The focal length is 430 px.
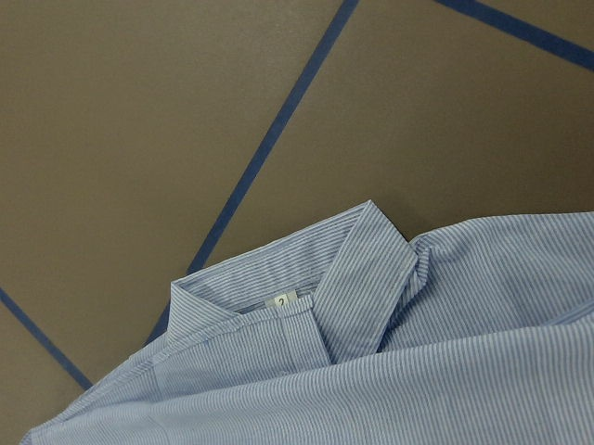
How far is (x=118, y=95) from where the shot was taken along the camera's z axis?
36.3 cm

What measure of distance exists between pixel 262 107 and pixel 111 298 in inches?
7.83

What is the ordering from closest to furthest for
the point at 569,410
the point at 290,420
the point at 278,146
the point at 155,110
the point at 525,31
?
the point at 569,410
the point at 525,31
the point at 290,420
the point at 278,146
the point at 155,110

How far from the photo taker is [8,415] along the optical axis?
393 mm

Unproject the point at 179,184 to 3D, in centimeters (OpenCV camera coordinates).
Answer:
(-9.3, -2.9, 33.5)

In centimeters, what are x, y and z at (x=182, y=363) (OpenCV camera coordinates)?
(-8.4, 10.4, 31.2)

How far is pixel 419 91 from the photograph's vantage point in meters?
0.274

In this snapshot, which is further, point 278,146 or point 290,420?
point 278,146

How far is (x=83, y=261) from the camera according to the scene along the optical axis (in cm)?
36.7

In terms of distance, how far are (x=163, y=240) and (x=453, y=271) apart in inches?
8.45

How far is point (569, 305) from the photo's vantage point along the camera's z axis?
0.238m

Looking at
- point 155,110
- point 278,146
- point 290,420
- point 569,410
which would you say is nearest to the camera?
point 569,410

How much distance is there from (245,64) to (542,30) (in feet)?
0.641

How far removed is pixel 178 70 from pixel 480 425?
0.323m

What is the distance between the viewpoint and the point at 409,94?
0.907 ft

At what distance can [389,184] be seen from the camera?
0.279 meters

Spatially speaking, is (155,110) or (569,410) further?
(155,110)

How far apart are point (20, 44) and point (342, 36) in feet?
1.062

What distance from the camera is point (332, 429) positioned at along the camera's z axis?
27.3 cm

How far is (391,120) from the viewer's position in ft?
0.919

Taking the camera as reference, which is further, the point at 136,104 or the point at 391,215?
the point at 136,104

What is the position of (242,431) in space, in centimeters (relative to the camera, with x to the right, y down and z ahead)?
(-3.8, 14.5, 29.6)

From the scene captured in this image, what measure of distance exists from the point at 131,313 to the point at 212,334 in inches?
3.37
